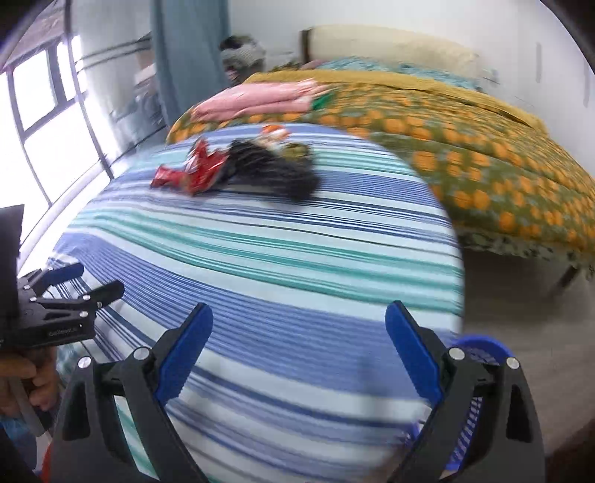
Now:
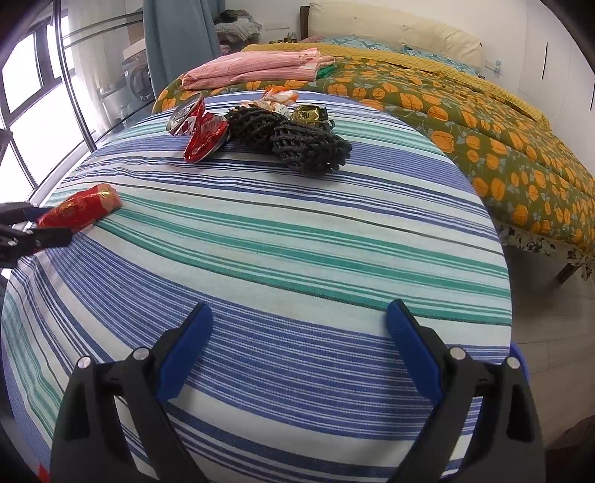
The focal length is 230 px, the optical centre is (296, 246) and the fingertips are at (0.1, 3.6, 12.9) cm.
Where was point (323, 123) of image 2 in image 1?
[306, 158]
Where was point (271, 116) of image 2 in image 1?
[264, 151]
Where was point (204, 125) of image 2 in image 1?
[208, 160]
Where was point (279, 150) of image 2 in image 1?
[269, 182]
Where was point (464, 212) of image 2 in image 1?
[424, 224]
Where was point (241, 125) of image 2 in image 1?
[238, 160]
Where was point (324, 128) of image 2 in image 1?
[306, 163]
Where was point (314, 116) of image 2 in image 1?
[300, 151]
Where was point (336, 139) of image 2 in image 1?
[314, 174]
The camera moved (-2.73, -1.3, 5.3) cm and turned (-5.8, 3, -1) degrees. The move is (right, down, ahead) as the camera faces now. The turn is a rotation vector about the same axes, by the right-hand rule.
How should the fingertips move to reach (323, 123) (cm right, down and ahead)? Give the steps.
Same point in image 1: (306, 158)
Lens distortion: too large to triangulate
Depth by eye ≈ 21.1 cm
Right of the camera ≈ 2.8 cm
Down from the camera ≈ -12.6 cm
From the fingertips = (right, down, depth) - fingertips = (2.8, -12.6, 21.1) - (0.1, 3.6, 12.9) = (2.7, -16.2, 8.2) cm
Between the fingers? no
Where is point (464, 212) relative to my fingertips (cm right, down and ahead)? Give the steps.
Same point in image 1: (424, 224)
Lens distortion: too large to triangulate
Depth by eye ≈ 16.2 cm
Right of the camera ≈ 14.8 cm
Down from the camera ≈ -3.0 cm
From the fingertips = (right, down, depth) - fingertips = (14.8, -3.0, 16.2) - (0.1, 3.6, 12.9) = (14.7, -6.6, 3.3) cm
Between the fingers? no
